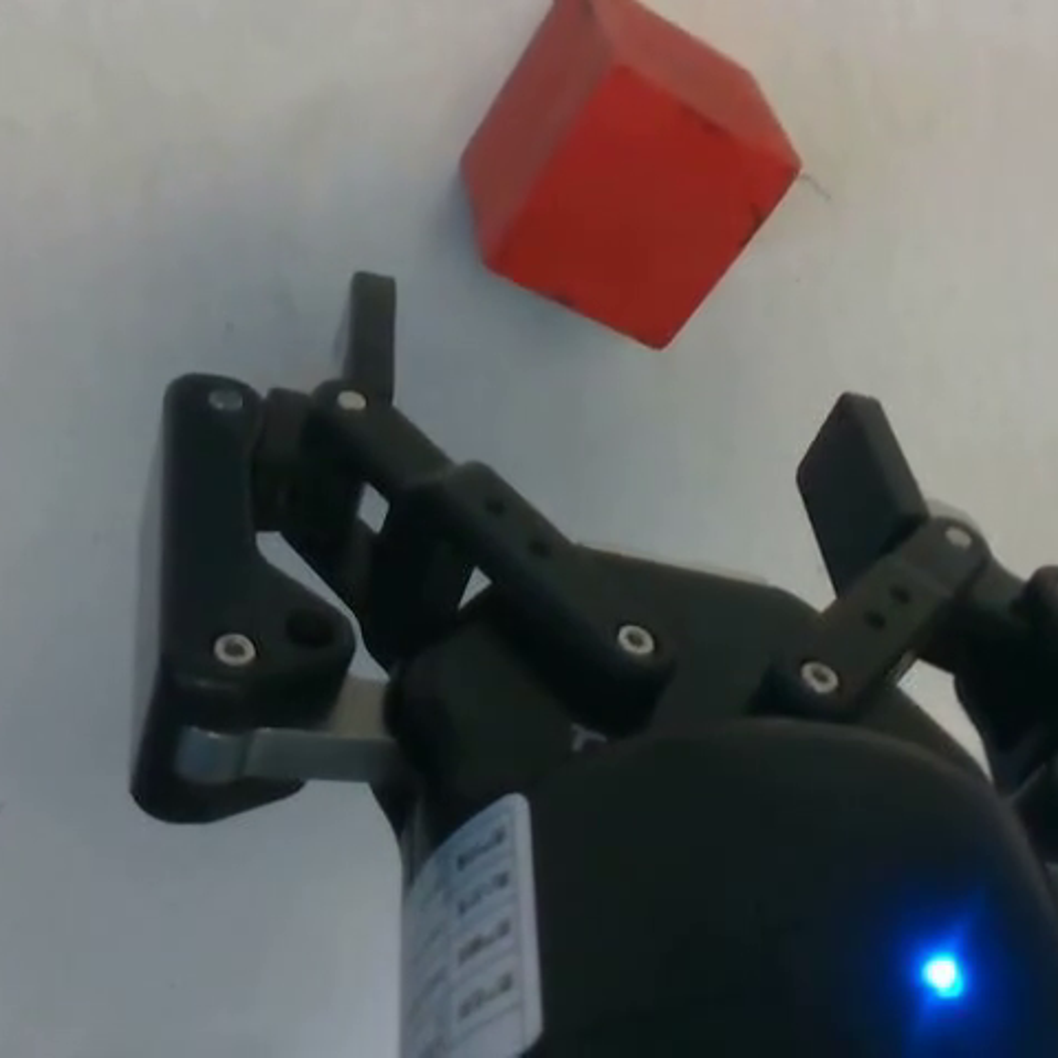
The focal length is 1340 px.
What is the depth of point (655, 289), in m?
0.288
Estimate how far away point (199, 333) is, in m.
0.343
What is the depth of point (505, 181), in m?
0.284
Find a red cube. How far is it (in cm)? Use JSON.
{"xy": [631, 155], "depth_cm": 26.3}
